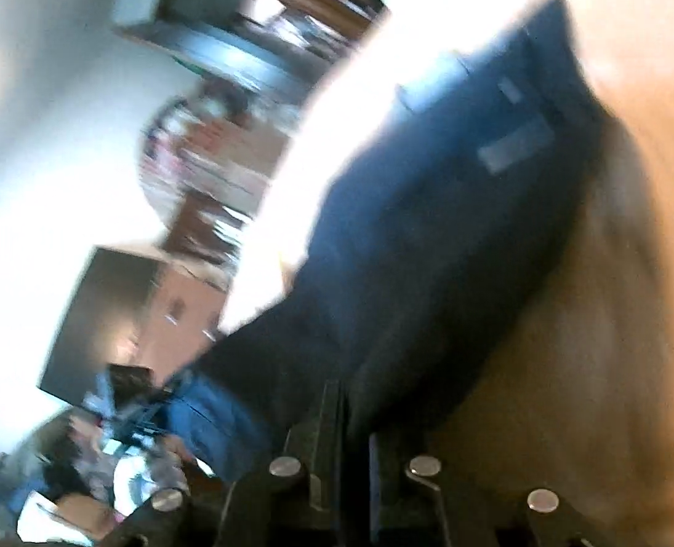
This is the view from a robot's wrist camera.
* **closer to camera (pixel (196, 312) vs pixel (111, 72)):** Pixel (196, 312).
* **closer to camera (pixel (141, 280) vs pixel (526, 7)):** Pixel (526, 7).
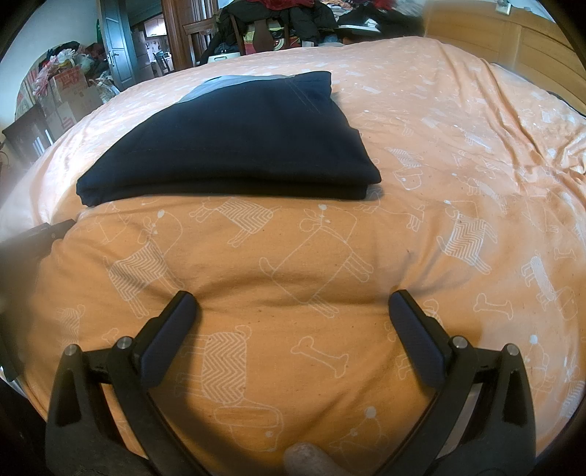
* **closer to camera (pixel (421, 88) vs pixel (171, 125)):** Pixel (171, 125).
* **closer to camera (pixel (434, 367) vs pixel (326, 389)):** Pixel (434, 367).
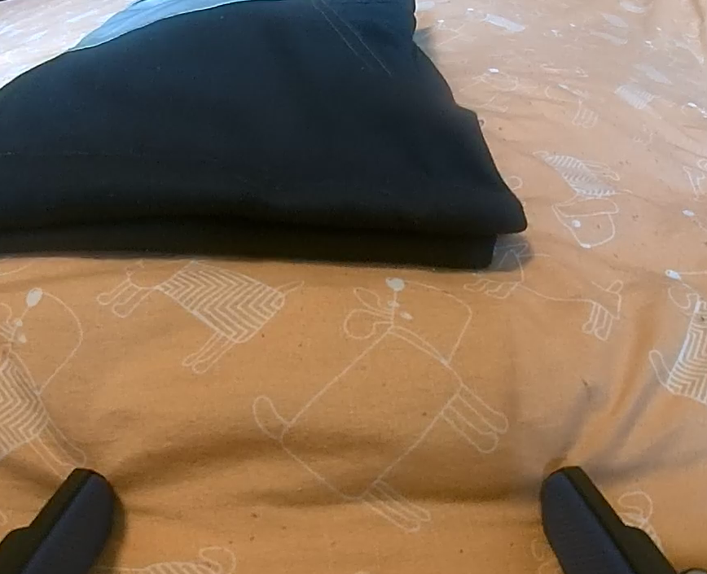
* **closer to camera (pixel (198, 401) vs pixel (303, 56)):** Pixel (198, 401).
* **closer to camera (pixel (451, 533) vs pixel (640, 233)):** Pixel (451, 533).
